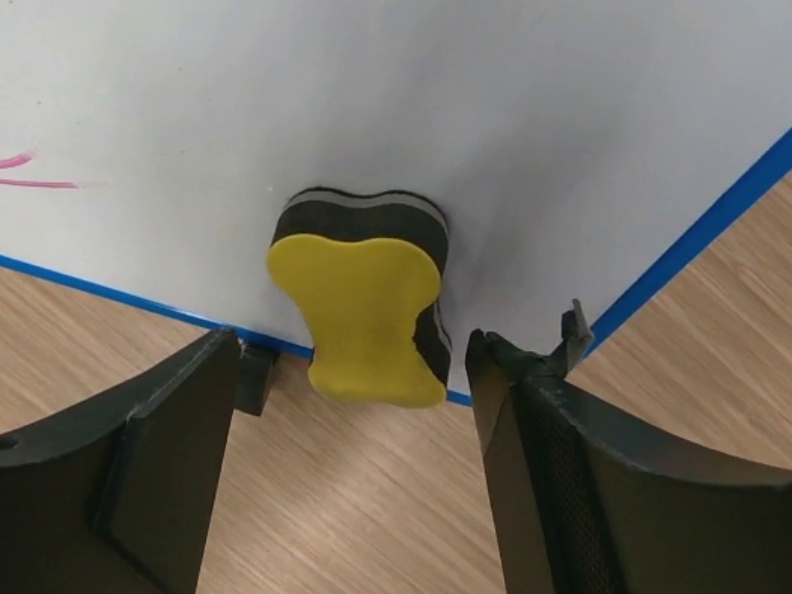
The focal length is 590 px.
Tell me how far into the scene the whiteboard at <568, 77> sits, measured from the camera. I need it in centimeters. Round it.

About 10 cm

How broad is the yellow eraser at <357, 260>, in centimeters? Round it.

About 3 cm

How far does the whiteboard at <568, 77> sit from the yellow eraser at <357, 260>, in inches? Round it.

About 2 in

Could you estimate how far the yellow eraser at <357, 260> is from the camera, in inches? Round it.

About 5 in

